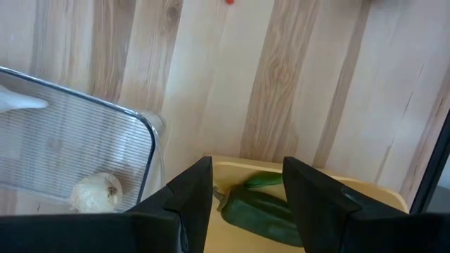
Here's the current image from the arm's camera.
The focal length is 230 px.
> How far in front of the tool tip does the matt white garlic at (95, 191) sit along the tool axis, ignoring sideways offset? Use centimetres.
Approx. 7.8 cm.
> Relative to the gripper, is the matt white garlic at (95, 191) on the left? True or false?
True
